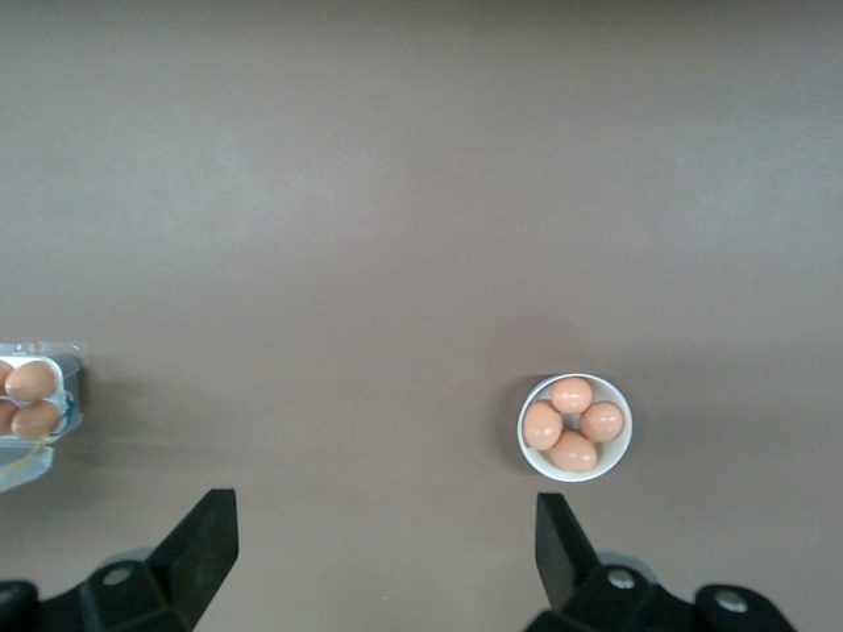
**tool tip to the bowl seen at 610,453, distance please
Answer in inches.**
About 17in.

